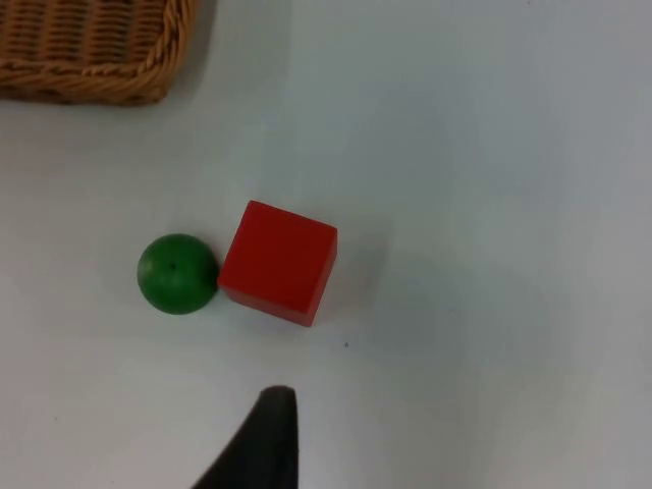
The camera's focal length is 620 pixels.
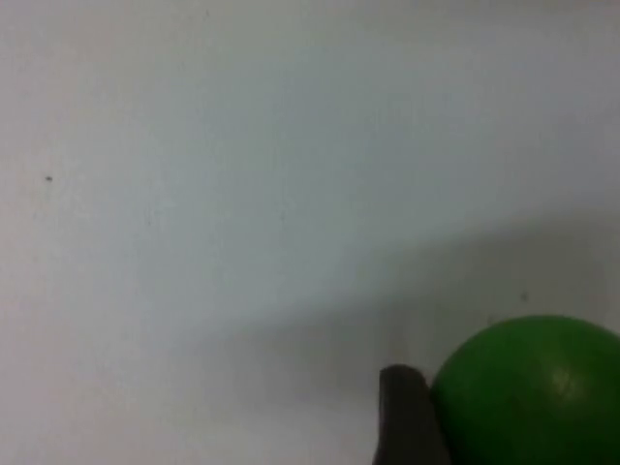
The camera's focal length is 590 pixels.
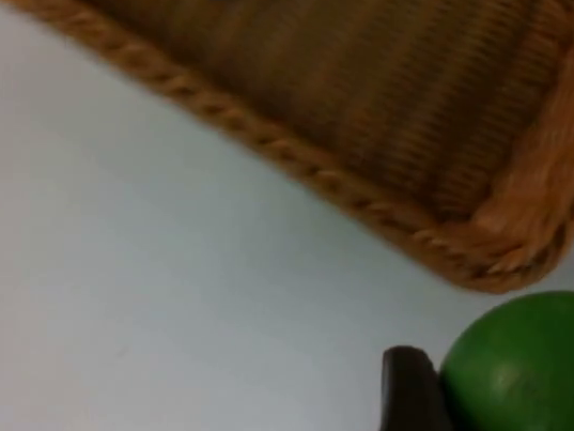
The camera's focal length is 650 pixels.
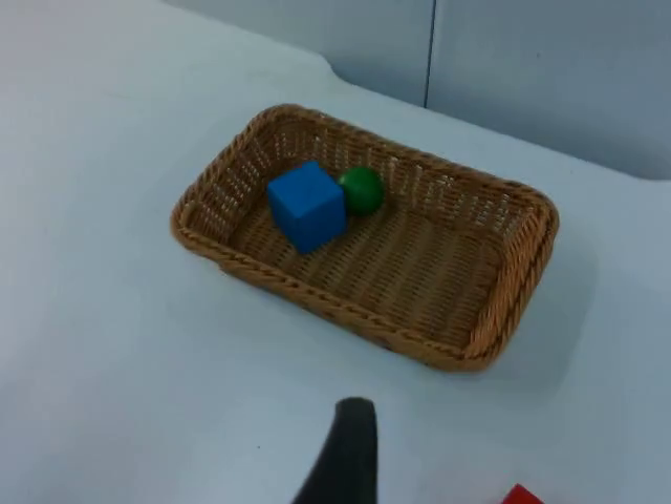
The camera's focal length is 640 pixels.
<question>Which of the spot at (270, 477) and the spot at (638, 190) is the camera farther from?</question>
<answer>The spot at (638, 190).</answer>
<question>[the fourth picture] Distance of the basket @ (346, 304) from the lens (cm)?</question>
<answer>48.3 cm.</answer>
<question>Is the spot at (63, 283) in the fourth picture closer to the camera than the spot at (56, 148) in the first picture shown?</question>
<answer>Nope.</answer>
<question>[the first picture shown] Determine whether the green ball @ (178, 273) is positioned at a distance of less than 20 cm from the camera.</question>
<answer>Nope.</answer>
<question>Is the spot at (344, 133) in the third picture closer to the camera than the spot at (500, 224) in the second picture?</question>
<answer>Nope.</answer>
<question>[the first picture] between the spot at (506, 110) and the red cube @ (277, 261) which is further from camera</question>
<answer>The spot at (506, 110).</answer>
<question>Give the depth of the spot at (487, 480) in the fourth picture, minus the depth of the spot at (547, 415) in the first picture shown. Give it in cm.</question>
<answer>12.4 cm.</answer>
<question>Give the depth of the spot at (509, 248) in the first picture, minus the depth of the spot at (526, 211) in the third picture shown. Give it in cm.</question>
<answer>10.5 cm.</answer>
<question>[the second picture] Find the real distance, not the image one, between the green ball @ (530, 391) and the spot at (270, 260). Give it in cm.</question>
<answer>5.6 cm.</answer>
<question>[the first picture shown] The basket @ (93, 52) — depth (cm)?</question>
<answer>39.4 cm.</answer>
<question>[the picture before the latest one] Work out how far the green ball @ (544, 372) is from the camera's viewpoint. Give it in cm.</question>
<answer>9.8 cm.</answer>
